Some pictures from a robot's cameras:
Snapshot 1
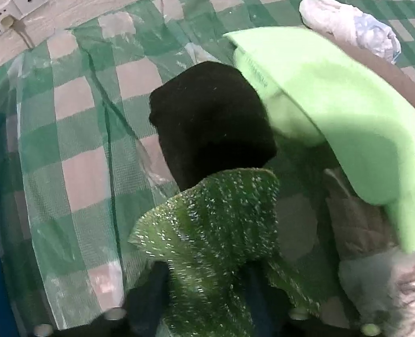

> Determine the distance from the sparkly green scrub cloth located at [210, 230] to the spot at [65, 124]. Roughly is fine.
Around 124 mm
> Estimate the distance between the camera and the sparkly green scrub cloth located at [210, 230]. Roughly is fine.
Around 98 mm
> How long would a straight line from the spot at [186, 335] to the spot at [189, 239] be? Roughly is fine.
Around 53 mm
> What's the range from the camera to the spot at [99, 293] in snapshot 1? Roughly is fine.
Around 109 mm
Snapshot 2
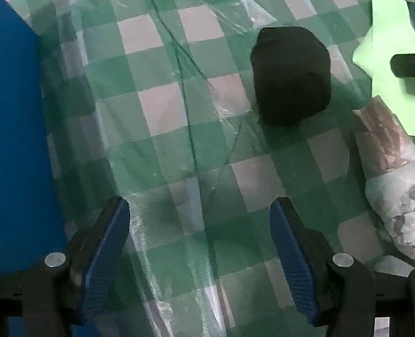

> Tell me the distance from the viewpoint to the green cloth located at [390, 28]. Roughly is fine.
Around 196 mm
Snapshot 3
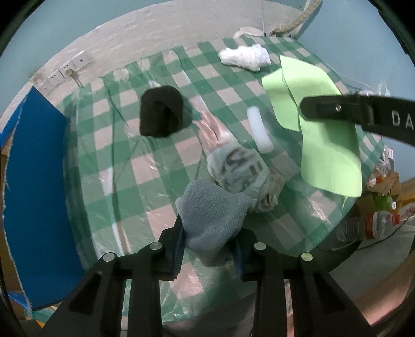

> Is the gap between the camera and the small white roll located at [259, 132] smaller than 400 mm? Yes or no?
Yes
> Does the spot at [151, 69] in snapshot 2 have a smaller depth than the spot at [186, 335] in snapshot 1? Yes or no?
No
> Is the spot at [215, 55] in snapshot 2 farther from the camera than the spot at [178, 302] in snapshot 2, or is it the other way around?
The spot at [215, 55] in snapshot 2
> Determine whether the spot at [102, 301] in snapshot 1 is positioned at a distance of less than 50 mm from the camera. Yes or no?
No
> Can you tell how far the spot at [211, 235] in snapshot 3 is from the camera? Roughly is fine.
Around 87 mm
